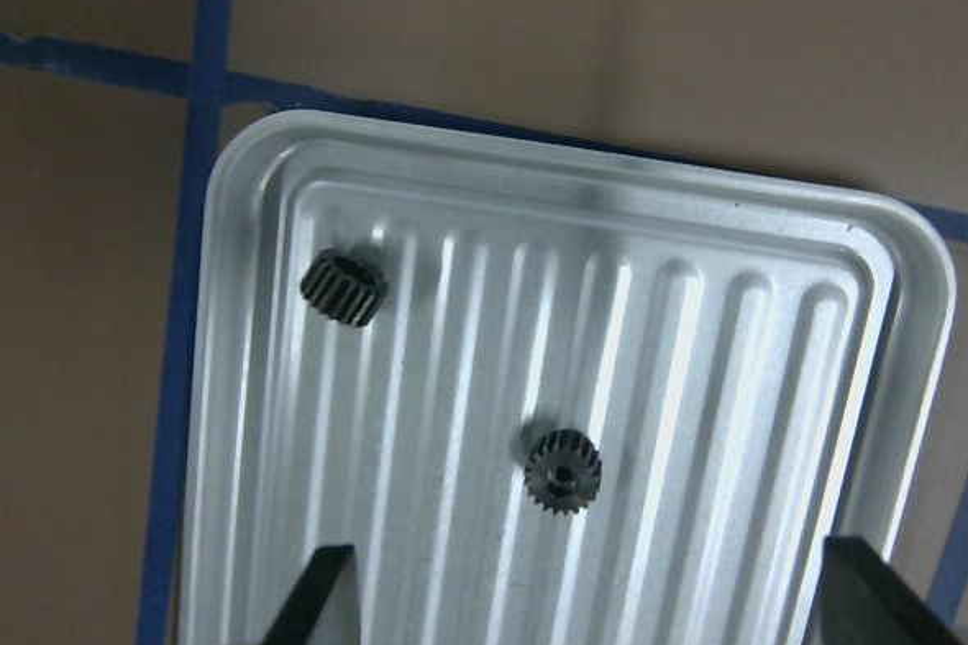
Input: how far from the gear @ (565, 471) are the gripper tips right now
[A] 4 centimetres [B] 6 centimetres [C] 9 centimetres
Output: B
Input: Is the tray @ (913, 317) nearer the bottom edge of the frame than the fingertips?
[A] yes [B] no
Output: B
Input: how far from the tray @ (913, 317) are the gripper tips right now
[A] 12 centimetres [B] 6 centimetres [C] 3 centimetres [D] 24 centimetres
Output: A
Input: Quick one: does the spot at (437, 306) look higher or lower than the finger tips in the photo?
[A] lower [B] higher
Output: B
